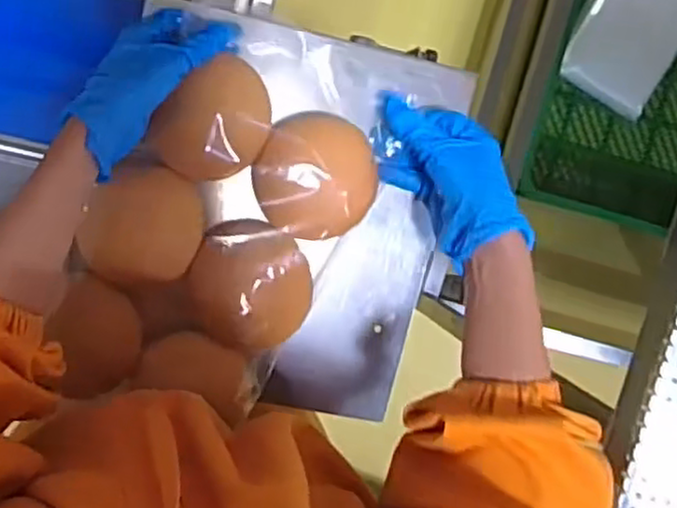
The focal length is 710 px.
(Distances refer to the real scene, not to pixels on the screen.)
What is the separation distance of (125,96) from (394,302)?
287mm

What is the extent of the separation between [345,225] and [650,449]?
442 mm

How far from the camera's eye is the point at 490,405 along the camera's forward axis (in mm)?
475

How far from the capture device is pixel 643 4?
54.37 inches

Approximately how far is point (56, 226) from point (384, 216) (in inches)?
10.94

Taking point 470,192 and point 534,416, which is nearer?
point 534,416

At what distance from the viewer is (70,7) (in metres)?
0.84

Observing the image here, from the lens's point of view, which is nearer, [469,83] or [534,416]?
[534,416]

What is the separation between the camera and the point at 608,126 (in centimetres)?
146.2

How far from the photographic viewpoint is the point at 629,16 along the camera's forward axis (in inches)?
54.67

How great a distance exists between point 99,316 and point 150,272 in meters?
0.05

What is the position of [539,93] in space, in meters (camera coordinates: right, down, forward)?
(0.337, -0.281, 1.266)

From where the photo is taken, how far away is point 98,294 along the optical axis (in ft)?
1.79

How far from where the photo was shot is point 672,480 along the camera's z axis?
2.607ft

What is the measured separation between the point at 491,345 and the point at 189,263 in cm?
23.5

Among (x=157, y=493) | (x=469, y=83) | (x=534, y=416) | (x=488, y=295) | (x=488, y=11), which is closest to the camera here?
(x=157, y=493)

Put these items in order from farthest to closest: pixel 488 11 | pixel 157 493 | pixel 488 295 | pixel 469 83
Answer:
pixel 488 11 → pixel 469 83 → pixel 488 295 → pixel 157 493

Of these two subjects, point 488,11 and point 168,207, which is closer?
point 168,207

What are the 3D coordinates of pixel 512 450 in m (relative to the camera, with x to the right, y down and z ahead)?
(0.100, 0.115, 0.460)

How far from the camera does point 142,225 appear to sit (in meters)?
0.55

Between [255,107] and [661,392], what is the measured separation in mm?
511

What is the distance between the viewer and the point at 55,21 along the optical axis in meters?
0.85

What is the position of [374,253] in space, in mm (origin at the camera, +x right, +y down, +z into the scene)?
(27, -3, 615)
